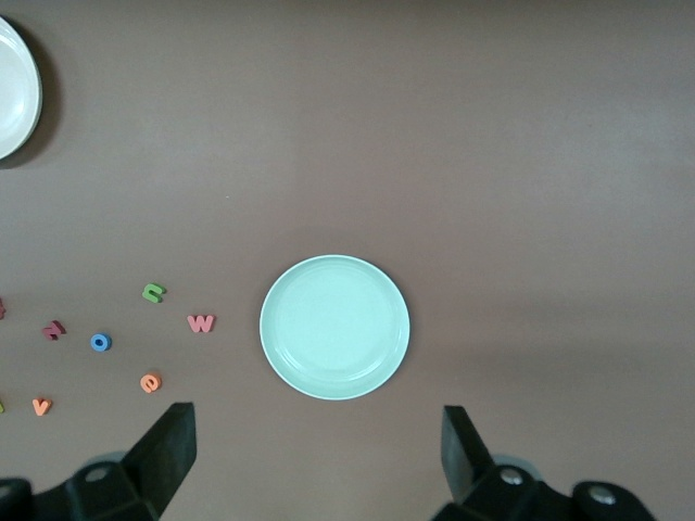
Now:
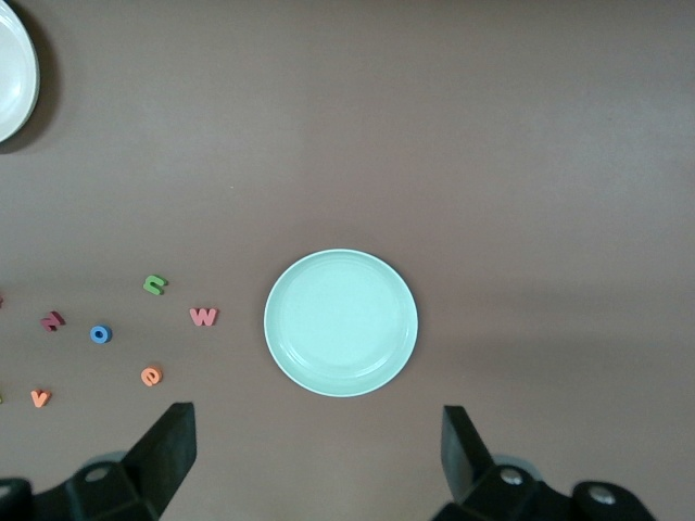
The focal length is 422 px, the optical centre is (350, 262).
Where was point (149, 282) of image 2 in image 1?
[148, 290]
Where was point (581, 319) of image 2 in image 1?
[569, 320]
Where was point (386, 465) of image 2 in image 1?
[382, 467]
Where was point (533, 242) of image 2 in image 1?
[521, 245]
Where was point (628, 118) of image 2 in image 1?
[608, 124]
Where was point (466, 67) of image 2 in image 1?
[451, 78]
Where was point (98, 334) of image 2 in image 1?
[98, 342]
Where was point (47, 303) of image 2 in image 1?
[49, 312]
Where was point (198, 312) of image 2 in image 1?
[195, 318]
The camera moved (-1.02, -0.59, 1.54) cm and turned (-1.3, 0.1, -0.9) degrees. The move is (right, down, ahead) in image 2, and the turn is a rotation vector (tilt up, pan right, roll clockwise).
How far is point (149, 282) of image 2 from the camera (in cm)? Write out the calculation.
Match in image 1: (148, 290)
Lens distortion: small
Corrected for the turn = (148, 290) rotated by (1.3, -0.1, 0.9) degrees = (147, 277)
Disparity in y = 277 − 282 = -5 px, too small to triangulate
Depth by eye ≈ 56.4 cm
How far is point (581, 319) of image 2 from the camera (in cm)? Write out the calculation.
Match in image 1: (569, 320)
Lens distortion: small
Corrected for the turn = (569, 320) rotated by (1.3, -0.1, 0.9) degrees = (567, 314)
Disparity in x = 567 − 581 = -14 px
Pixels from centre = 567 − 350 = 217 px
Depth = (focal length × move right − pixels from centre × move ahead) ÷ disparity = (422 × (-1.02) − 217 × 1.54) ÷ (-14) = (-430.44 − 334.18) ÷ (-14) = -764.62 ÷ (-14) = 54.6 cm
